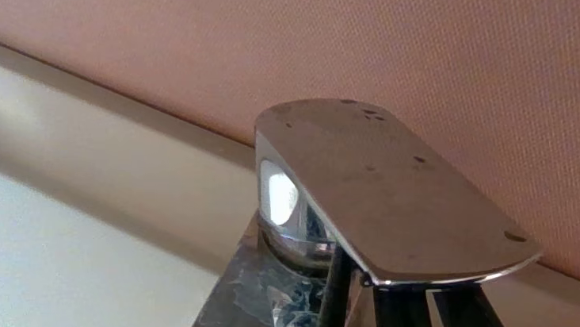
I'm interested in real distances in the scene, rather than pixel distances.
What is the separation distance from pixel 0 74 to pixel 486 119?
0.251 metres

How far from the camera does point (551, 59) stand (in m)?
0.151

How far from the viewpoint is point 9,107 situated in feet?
1.001

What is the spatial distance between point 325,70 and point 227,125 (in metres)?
0.063

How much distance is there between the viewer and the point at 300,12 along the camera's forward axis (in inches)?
7.35

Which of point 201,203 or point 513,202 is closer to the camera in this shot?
point 513,202

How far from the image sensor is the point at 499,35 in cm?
15.5

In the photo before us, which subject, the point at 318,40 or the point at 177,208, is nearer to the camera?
the point at 318,40

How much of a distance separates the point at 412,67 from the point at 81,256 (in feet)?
0.737

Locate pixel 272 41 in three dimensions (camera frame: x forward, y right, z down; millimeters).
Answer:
(200, -6, -46)

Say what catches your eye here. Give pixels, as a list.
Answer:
- raised chrome faucet lever (386, 190)

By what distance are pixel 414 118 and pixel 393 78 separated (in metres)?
0.017

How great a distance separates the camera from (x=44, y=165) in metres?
0.323

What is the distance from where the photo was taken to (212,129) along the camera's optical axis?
0.811ft

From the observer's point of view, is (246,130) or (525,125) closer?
(525,125)

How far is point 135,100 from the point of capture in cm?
26.4

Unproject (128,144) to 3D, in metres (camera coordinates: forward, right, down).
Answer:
(0.269, -0.080, -0.009)

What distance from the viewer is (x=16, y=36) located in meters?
0.278
